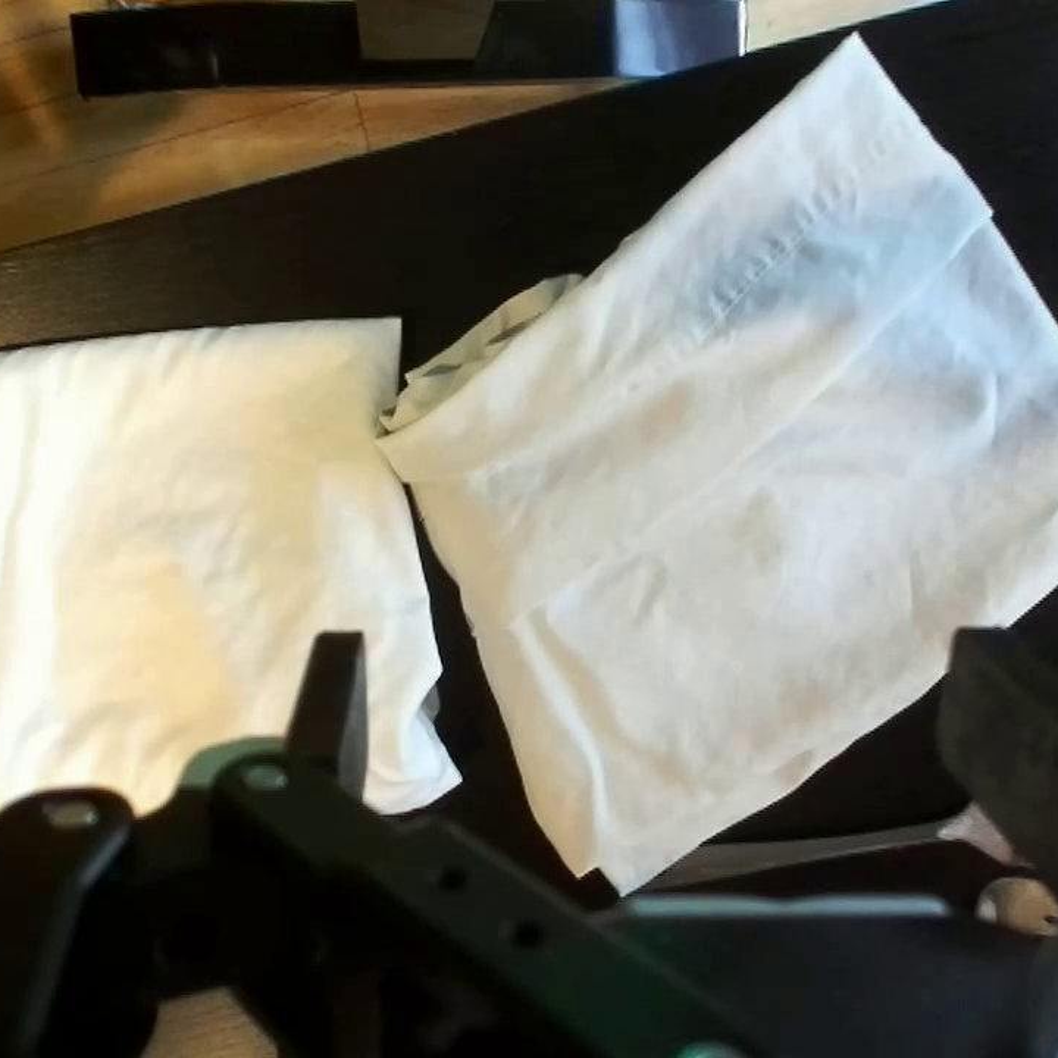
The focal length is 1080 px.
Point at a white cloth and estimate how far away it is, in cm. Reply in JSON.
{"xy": [754, 453], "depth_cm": 41.1}
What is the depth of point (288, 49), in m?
1.01
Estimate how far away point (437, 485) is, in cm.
39.7
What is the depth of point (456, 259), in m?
0.43
